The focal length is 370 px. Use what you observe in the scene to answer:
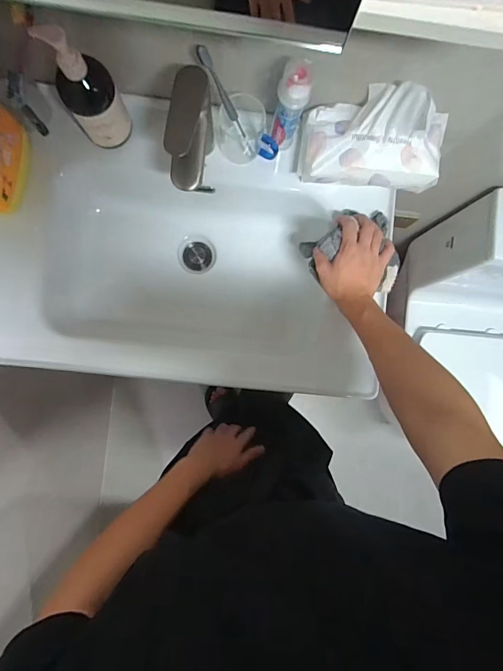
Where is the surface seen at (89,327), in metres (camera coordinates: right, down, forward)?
(-0.304, -0.015, 0.698)

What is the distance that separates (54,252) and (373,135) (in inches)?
21.95

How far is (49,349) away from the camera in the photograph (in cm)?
65.6

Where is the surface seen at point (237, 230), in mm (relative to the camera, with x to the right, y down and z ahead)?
(-29, -217, 767)

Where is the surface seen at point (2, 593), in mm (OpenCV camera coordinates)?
(-604, 624, 898)

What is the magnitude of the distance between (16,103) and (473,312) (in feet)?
4.042

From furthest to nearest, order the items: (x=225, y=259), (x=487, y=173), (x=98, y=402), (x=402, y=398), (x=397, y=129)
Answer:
(x=98, y=402)
(x=487, y=173)
(x=225, y=259)
(x=397, y=129)
(x=402, y=398)

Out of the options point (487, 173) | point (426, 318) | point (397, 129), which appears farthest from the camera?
point (426, 318)

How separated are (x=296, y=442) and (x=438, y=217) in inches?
30.80

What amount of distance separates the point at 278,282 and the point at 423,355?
0.387m

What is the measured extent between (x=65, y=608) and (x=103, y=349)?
0.444m

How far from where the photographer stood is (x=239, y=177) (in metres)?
0.725

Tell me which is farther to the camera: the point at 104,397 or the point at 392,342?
the point at 104,397

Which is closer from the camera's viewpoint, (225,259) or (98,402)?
(225,259)

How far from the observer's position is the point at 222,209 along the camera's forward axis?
0.753 meters

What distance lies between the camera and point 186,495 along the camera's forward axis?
20.52 inches

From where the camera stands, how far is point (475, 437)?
35.0 centimetres

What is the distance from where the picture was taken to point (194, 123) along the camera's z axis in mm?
486

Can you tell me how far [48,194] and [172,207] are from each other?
218 mm

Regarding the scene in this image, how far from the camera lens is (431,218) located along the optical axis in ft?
3.458

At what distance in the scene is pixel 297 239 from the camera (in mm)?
749

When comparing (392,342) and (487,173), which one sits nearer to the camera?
(392,342)

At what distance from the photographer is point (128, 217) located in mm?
716
